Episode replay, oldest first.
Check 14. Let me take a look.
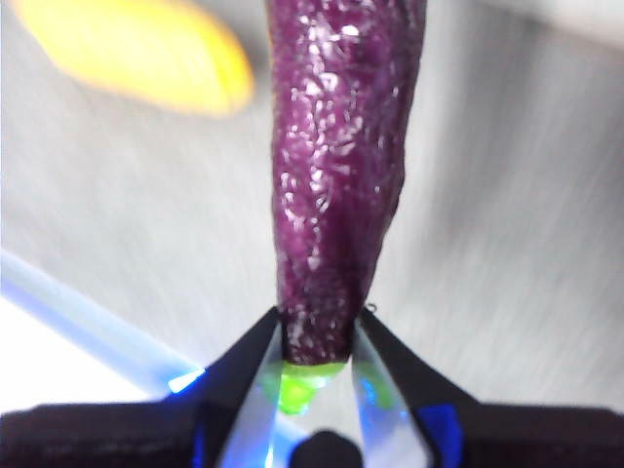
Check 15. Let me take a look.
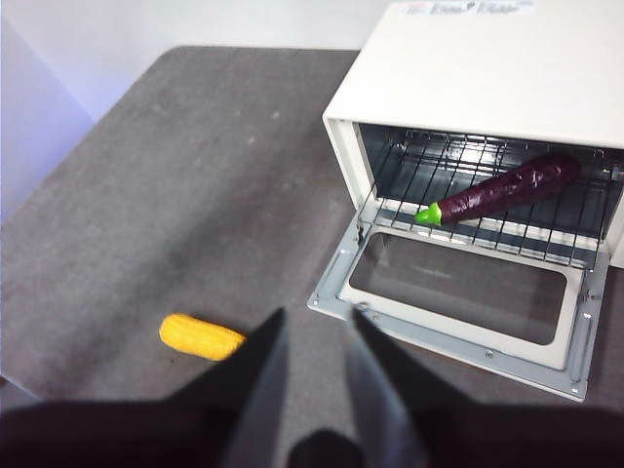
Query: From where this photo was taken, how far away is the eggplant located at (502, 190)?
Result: The eggplant located at (502, 190) sits 44.9 cm from the camera.
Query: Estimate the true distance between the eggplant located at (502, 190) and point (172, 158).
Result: The actual distance between the eggplant located at (502, 190) and point (172, 158) is close to 59.7 cm.
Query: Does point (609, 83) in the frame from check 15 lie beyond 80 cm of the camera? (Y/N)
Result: N
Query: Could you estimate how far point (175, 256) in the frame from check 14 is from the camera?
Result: Measured from the camera, point (175, 256) in the frame from check 14 is 27.1 cm away.
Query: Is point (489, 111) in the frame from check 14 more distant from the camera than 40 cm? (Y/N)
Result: N
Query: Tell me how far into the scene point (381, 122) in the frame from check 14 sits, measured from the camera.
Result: The distance between the lens and point (381, 122) in the frame from check 14 is 9.7 cm.
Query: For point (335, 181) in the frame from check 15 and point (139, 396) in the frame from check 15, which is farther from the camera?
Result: Of the pair point (335, 181) in the frame from check 15 and point (139, 396) in the frame from check 15, the one farther out is point (335, 181) in the frame from check 15.
